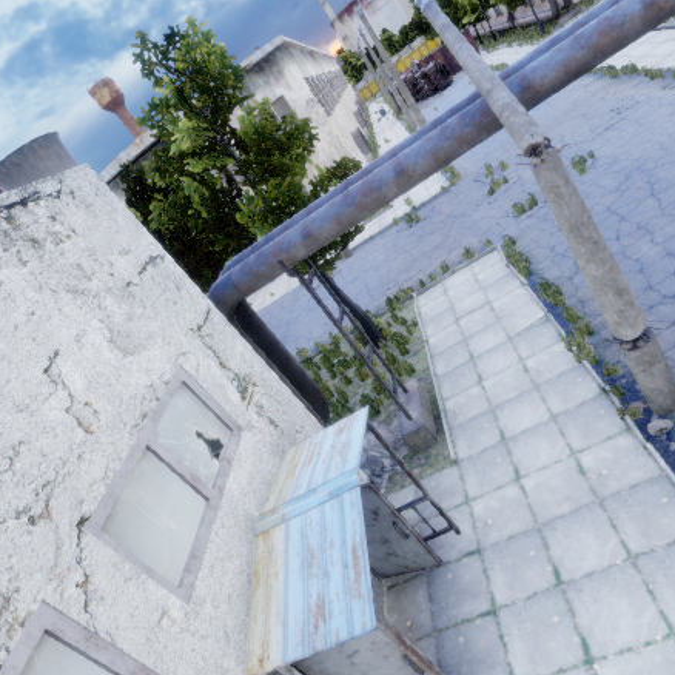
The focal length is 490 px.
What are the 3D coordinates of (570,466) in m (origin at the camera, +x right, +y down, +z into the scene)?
(3.89, 2.13, 8.06)

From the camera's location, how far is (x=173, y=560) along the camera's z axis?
11.4 metres

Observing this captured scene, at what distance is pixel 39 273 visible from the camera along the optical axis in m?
5.52

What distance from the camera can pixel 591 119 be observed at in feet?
63.4

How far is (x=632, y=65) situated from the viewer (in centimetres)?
2027

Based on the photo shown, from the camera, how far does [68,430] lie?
4834mm

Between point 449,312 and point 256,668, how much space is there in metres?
11.1

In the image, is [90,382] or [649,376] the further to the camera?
[649,376]

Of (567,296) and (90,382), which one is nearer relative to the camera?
(90,382)

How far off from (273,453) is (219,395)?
127cm

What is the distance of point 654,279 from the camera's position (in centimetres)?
1017

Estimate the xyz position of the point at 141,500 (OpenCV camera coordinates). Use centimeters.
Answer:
(-407, 338, 1052)

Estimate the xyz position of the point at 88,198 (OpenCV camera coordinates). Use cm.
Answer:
(-343, -194, 697)

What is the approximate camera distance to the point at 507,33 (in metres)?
51.3

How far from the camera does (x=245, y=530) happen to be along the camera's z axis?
6.23 metres

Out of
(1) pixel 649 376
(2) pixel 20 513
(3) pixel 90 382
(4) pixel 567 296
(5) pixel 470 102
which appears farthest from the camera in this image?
(4) pixel 567 296

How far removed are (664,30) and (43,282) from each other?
93.8ft

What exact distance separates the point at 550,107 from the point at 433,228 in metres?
9.91

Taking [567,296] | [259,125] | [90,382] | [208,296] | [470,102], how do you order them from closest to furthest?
[90,382], [470,102], [208,296], [567,296], [259,125]

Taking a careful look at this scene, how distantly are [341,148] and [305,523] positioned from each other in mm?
26015

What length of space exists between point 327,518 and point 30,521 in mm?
2914

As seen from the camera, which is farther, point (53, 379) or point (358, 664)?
point (358, 664)

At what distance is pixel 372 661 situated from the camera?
19.3 ft
